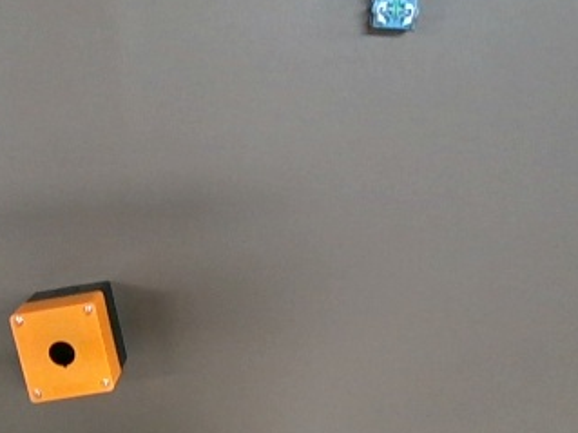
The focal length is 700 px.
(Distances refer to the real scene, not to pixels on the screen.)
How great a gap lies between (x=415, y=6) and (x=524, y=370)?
1.097 feet

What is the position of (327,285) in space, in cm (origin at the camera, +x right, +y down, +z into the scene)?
(3.2, 6.0, 61.9)

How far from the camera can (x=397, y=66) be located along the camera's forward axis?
582mm

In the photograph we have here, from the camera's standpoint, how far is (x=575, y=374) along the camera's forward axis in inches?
25.36

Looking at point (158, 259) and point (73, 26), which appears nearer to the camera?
point (73, 26)

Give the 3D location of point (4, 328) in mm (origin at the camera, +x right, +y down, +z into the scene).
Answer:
(-257, 101, 615)

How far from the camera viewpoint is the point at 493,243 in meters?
0.616

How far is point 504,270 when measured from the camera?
2.039ft

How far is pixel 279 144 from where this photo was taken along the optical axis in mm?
592

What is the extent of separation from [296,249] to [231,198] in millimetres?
72

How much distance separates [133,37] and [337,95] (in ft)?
0.575

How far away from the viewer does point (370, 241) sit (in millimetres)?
612

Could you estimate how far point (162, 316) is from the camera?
2.033 ft

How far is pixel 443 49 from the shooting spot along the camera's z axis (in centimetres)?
58.1

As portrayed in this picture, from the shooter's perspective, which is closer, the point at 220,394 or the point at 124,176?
the point at 124,176

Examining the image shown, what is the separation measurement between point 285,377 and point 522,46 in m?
0.348

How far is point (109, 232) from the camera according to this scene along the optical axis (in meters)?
0.602

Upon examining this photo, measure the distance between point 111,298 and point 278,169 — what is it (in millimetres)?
185

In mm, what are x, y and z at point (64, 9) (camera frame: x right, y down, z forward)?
(-184, -169, 562)

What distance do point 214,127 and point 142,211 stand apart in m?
0.096

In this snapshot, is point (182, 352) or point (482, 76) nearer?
point (482, 76)
